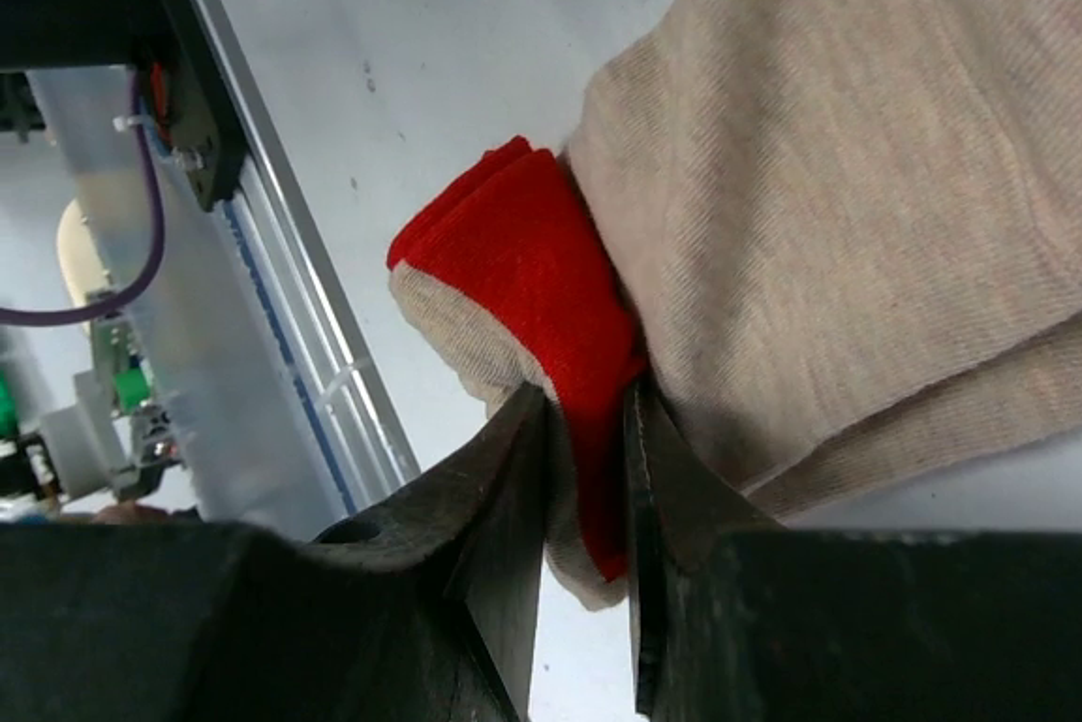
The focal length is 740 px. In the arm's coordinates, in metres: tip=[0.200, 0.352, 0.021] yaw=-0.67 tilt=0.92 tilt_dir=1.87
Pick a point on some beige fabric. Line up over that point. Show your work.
Beige fabric: at (861, 173)
Where the gripper would land: (625, 378)
Offset right in the image ~ 0.050 m
Offset up in the image ~ 0.054 m
Image right, in the arm's axes = (cos(yaw), sin(yaw)) = (cos(-0.67), sin(-0.67)) = (0.784, -0.621)
Image up, in the arm's axes = (-sin(yaw), cos(yaw)) = (0.621, 0.784)
Move = offset right * image right + offset up * image up = 0.050 * (0.784, -0.621) + 0.054 * (0.621, 0.784) = (0.073, 0.011) m
New position = tip + move = (0.200, 0.352) + (0.073, 0.011) = (0.273, 0.363) m
Length of the move = sqrt(0.073**2 + 0.011**2) = 0.074 m
Already lined up (within 0.02 m)? 0.074 >= 0.02, so no
